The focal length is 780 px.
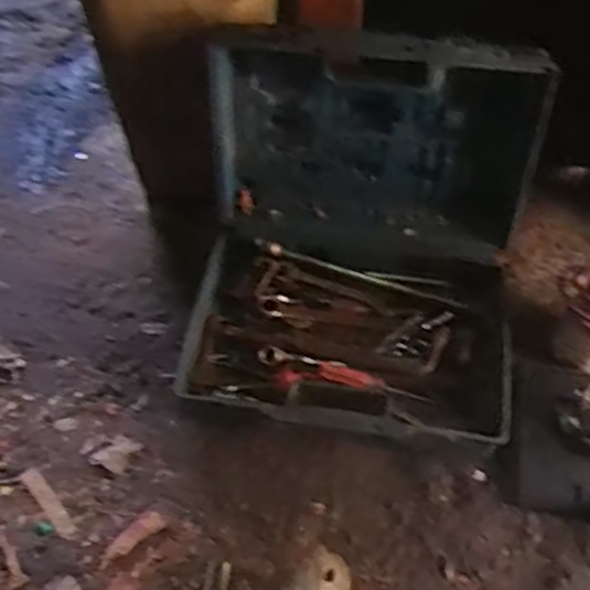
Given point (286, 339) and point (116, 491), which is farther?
point (286, 339)

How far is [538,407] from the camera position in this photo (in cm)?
103.4

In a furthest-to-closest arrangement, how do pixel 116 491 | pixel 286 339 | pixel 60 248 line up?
pixel 60 248
pixel 286 339
pixel 116 491

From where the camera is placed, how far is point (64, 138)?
4.557 ft

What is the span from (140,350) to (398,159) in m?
0.45

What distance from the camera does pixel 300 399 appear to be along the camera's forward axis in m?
0.97

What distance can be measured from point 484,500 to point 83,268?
26.23 inches

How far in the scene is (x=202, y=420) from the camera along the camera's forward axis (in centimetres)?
101.2

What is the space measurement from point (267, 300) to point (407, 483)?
0.32 metres

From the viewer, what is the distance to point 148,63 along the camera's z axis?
1.06 meters

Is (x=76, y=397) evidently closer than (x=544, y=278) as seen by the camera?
Yes

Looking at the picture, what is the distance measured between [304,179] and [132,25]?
0.29 meters

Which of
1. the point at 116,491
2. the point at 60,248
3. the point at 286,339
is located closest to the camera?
the point at 116,491

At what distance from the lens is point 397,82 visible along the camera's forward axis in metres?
1.02

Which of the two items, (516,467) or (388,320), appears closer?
(516,467)

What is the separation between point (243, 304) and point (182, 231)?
21.8 cm

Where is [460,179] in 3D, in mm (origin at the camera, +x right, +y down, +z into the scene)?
(226, -158, 1071)

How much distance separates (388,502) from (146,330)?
428 mm

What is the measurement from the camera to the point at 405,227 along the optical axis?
112.5 centimetres

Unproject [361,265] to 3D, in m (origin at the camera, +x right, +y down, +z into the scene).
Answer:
(0.099, -0.044, 1.167)

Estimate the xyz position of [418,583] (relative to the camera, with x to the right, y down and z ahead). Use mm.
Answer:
(144, 336, 883)

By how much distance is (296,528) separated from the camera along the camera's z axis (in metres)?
0.94

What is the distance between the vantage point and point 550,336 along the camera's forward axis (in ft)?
3.50
